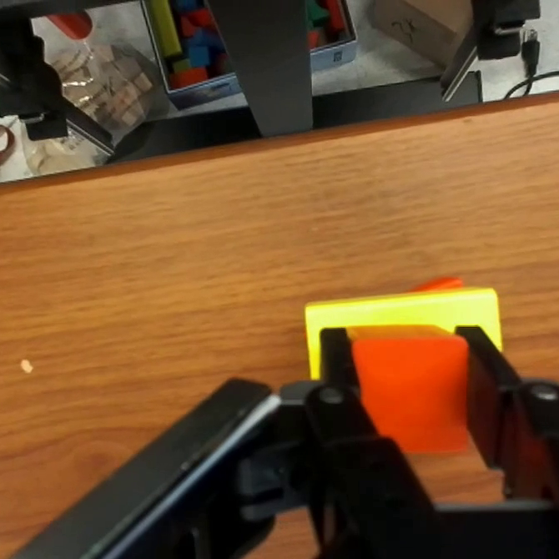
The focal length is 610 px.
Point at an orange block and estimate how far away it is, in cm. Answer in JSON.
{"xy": [411, 370], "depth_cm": 15.4}
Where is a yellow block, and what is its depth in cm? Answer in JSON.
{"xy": [445, 309], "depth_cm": 18.7}
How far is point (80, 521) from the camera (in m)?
0.090
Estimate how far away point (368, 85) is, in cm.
102.0
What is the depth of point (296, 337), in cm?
25.7
